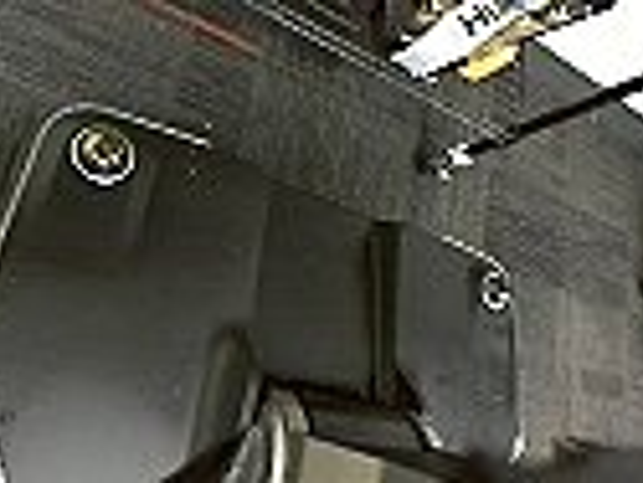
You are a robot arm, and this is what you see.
What's the distance from my viewpoint to the shelf caster @ (444, 161), in metres?
0.982 m.

The floor @ (588, 295) and the point at (295, 202): which of them is farther from the lens?
The floor @ (588, 295).

Pick the farther one: the point at (640, 310) or the point at (249, 151).
The point at (640, 310).

Now find how far the point at (192, 64) is from the floor @ (588, 295). Answer in metres.
1.167 m.

In three-dimensional space, how far apart are the shelf caster @ (444, 161) and the point at (424, 295), in metres?
0.463 m.

is the point at (588, 166) nearer to camera compared to the point at (79, 33)
Reply YES or NO.
NO.

Given 0.4 m, is the point at (424, 295) nearer the camera than that? Reply YES or NO.
NO.

The point at (192, 64) is how far from the camera, in metres?
0.794 m.

